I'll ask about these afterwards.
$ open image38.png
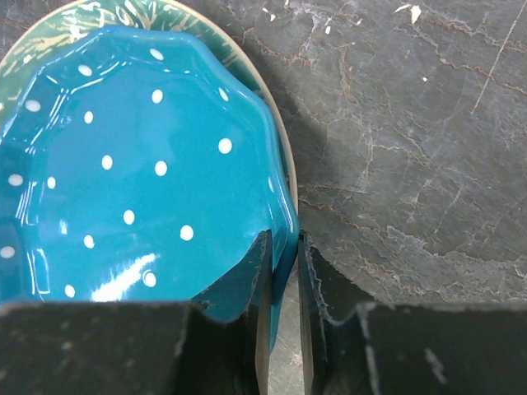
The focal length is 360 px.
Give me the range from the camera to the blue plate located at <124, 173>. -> 19.2 centimetres
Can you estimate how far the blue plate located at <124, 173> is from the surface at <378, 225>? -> 13.5 centimetres
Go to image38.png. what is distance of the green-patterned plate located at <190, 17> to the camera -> 17.6 centimetres
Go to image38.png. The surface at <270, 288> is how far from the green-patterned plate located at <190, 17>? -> 13.6 centimetres
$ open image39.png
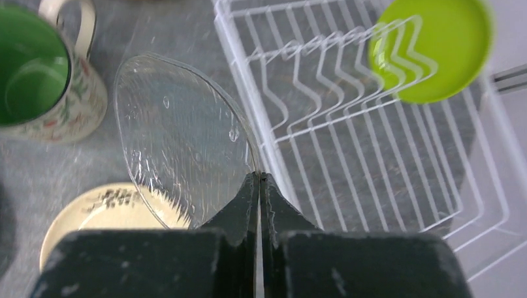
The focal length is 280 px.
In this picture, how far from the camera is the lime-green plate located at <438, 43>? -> 35.2 centimetres
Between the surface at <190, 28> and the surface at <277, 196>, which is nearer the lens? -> the surface at <277, 196>
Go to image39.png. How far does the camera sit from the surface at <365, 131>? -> 41.9 centimetres
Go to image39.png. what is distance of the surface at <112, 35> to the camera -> 33.8 centimetres
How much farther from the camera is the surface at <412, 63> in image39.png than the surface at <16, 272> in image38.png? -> 16.1 centimetres
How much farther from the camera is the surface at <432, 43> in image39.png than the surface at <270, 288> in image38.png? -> 23.3 centimetres
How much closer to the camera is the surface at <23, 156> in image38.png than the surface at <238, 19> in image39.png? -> 16.3 centimetres
